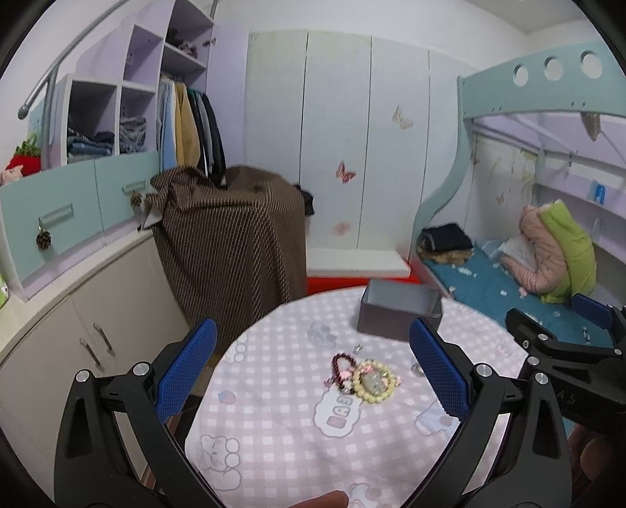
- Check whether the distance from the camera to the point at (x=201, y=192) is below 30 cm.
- No.
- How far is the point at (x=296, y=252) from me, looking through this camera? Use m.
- 1.050 m.
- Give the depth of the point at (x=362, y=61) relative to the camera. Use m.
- 1.115 m.
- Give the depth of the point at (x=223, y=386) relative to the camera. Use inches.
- 11.4 in.
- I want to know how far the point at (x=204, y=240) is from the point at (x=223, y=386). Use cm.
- 59.7 cm.
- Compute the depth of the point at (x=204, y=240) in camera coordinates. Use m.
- 0.778 m.
